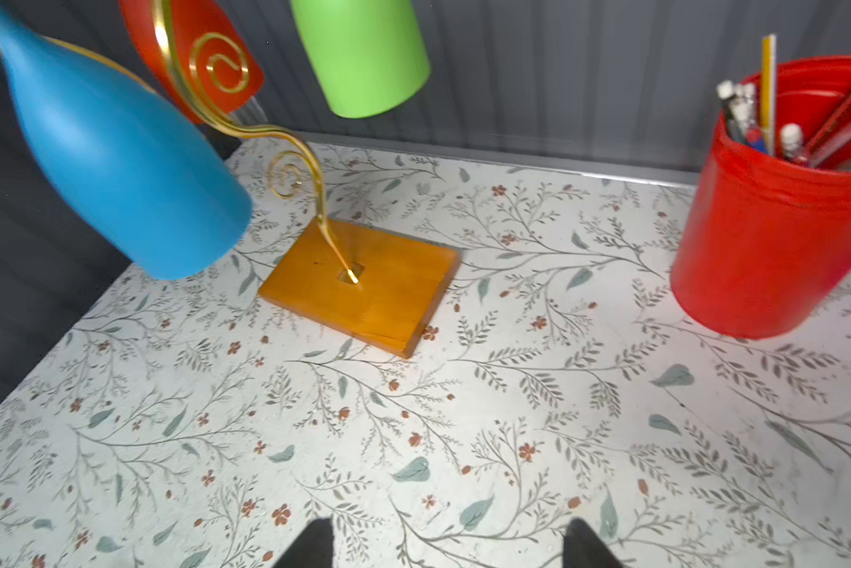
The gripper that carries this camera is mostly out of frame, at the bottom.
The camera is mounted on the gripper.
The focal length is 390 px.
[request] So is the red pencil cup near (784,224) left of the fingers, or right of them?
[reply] Right, I think.
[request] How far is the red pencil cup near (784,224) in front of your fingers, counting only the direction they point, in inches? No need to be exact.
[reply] 6 inches more.
